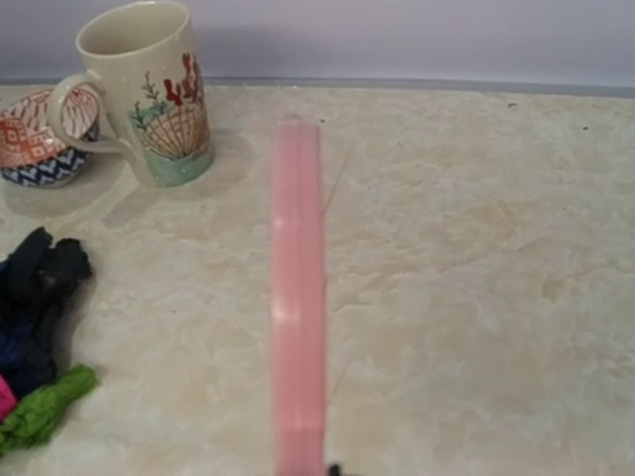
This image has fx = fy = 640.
**Question:** Where would you grab the small patterned bowl @ (18, 144), its left or right side, to pull it out toward the nearest side edge of the image?
**Answer:** left

**Question:** Laying a cloth over one half of the frame, left or right, which half leaves the part of the small patterned bowl @ (18, 144) covered?
**Answer:** left

**Question:** Wedging a spacer between the pink dustpan @ (298, 249) and the beige mug @ (145, 87), should it be placed just left or right of the pink dustpan @ (298, 249) in the image?
**Answer:** left

**Question:** If the gripper ignored the item closer to the image's top edge, which of the beige mug @ (145, 87) or the pink dustpan @ (298, 249) would it pick?
**Answer:** the pink dustpan

**Question:** Which side of the frame, left or right, holds the beige mug @ (145, 87)?
**Answer:** left

